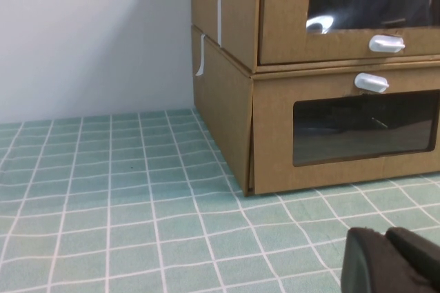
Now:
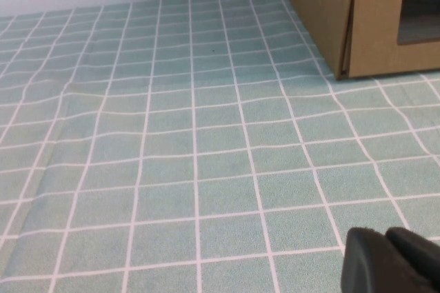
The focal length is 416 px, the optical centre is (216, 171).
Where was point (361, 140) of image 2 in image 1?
[267, 255]
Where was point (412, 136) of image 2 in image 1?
[311, 250]
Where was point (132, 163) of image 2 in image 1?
[39, 291]
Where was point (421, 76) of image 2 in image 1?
[317, 192]
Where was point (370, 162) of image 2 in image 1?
[275, 278]
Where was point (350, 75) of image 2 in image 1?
[256, 192]
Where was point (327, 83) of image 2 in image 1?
[236, 200]
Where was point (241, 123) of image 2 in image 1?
[155, 242]
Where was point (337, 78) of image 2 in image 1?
[245, 195]
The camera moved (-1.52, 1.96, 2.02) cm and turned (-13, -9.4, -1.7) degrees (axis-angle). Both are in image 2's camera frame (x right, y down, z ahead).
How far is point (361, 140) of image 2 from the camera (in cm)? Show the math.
In image 1: (267, 255)
Lens distortion: small
Corrected for the turn = (267, 255) rotated by (13, 9.4, 1.7) degrees = (336, 163)
Parallax in x = 336 - 361 = -25 px
Pixels from centre = 336 - 216 = 120 px
Depth = (focal length * move right - pixels from centre * move ahead) / parallax = (416 * (-1.52) - 120 * 2.02) / (-25) = (-632.32 - 242.4) / (-25) = -874.72 / (-25) = 35.0 cm
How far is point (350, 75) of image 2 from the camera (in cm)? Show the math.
In image 1: (256, 192)
Lens distortion: small
Corrected for the turn = (256, 192) rotated by (13, 9.4, 1.7) degrees = (329, 98)
Parallax in y = 98 - 75 = 23 px
Pixels from centre = 98 - 171 = -73 px
Depth = (focal length * move down - pixels from centre * move ahead) / parallax = (416 * 1.96 - (-73) * 2.02) / 23 = (815.36 - (-147.46)) / 23 = 962.82 / 23 = 41.9 cm
